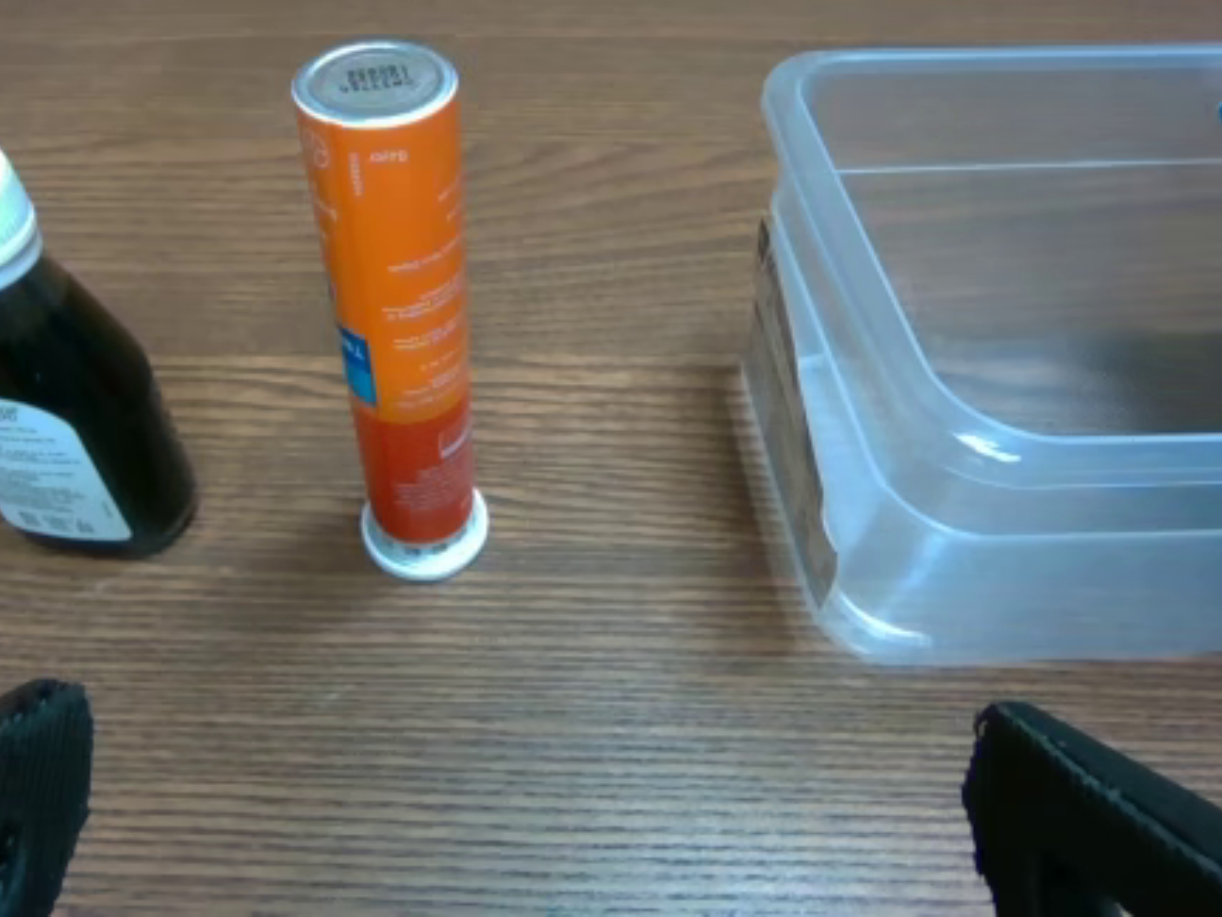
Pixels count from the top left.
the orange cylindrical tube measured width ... 25 mm
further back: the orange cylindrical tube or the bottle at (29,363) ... The bottle
